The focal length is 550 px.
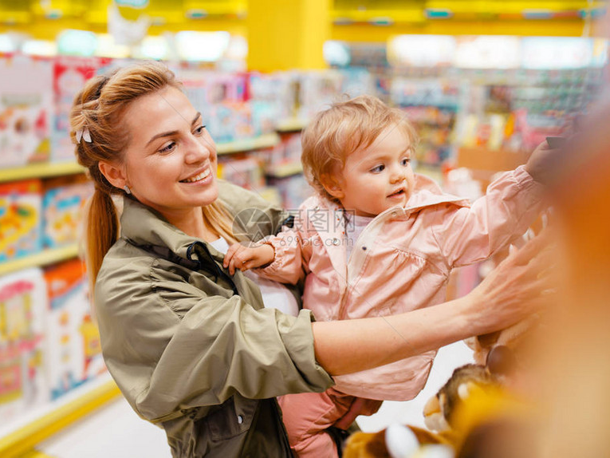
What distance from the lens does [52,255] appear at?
237 cm

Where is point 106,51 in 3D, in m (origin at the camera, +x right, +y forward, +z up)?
(-2.08, 5.73, 1.86)

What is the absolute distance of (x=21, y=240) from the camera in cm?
224

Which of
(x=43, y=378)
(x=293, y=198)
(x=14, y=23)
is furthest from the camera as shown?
(x=14, y=23)

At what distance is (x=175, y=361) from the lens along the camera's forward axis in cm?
81

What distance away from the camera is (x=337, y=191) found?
2.65ft

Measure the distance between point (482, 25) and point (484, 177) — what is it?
9655mm

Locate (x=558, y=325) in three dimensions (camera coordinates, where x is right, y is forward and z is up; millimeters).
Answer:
(210, 460, -80)

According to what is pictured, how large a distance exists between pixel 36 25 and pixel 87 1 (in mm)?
1529

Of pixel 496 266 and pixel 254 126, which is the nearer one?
pixel 496 266

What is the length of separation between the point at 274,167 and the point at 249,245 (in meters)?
3.06

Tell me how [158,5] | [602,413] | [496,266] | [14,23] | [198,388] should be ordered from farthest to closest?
[14,23] > [158,5] > [198,388] > [496,266] > [602,413]

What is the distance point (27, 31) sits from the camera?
1145cm

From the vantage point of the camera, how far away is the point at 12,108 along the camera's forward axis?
6.80 feet

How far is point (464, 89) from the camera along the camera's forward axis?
523 cm

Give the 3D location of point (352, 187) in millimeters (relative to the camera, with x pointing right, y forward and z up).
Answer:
(68, 781, 59)

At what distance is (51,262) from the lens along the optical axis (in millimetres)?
2402

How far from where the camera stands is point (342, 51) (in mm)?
9022

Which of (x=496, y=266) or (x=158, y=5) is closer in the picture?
(x=496, y=266)

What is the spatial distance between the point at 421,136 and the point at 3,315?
1988 mm

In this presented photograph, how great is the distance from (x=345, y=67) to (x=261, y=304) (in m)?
8.21

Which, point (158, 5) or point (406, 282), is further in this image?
point (158, 5)

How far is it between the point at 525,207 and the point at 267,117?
9.91 ft
